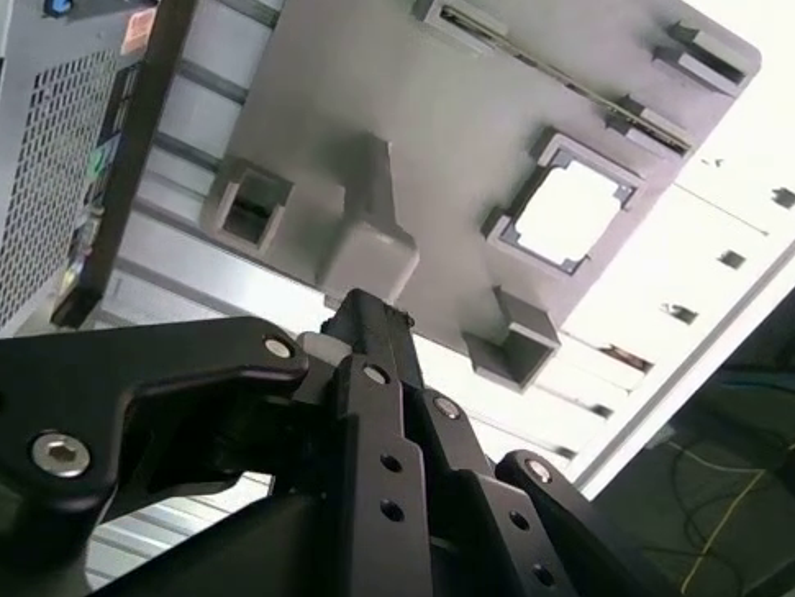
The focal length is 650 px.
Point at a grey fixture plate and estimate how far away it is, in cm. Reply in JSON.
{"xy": [351, 68], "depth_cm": 31.8}
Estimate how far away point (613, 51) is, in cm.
30.8
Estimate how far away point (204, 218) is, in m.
0.364
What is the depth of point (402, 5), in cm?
30.2
